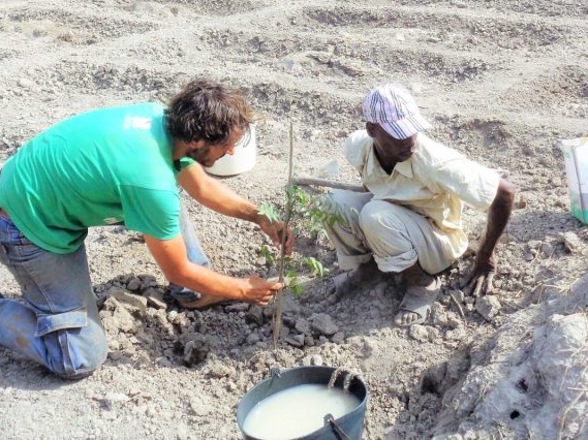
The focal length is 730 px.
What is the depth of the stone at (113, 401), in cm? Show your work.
Edge pixels: (92, 397), (130, 399)
Actual span ≈ 14.1 cm
Span in pixels = √((130 - 92)² + (399 - 397)²) = 38 px
Distance = focal length × actual span / span in pixels = 730 × 14.1 / 38 = 270.9 cm
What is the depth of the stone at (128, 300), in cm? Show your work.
Edge pixels: (109, 293), (147, 305)
Actual span ≈ 17.9 cm
Span in pixels = √((147 - 109)² + (305 - 293)²) = 40 px
Distance = focal length × actual span / span in pixels = 730 × 17.9 / 40 = 326.7 cm
